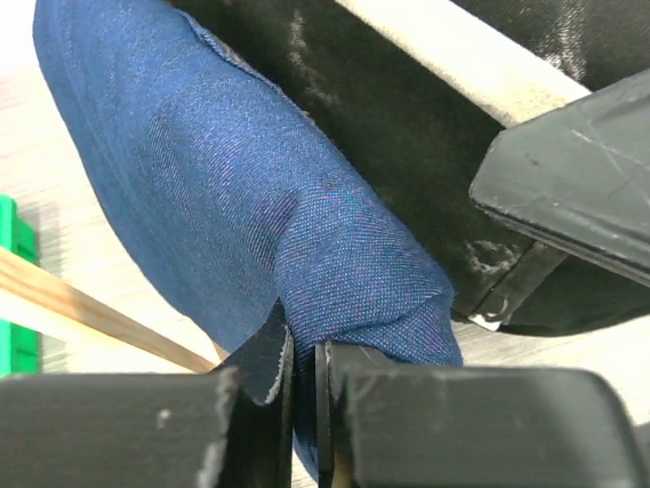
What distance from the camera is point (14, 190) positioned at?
0.600 meters

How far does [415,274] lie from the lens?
110 mm

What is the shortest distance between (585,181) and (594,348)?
46.4cm

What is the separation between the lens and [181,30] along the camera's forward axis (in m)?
0.173

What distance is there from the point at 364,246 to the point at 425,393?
80mm

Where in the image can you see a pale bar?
[444,39]

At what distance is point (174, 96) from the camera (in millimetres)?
158

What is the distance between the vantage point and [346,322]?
0.103m

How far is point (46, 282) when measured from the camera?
19.6 cm

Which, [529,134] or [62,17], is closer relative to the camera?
[529,134]

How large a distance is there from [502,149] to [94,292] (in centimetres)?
54.9

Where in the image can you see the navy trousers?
(239, 198)

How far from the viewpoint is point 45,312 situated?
187 millimetres

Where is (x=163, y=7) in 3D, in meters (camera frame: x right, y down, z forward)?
(-0.065, -0.096, 0.180)

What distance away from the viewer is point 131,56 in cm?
17.5

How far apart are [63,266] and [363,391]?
600 millimetres

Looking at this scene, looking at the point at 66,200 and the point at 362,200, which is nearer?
the point at 362,200

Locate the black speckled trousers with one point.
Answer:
[409, 143]

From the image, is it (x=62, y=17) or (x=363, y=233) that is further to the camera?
(x=62, y=17)

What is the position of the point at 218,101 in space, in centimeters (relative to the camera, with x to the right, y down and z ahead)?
(-3.5, -4.7, 14.9)
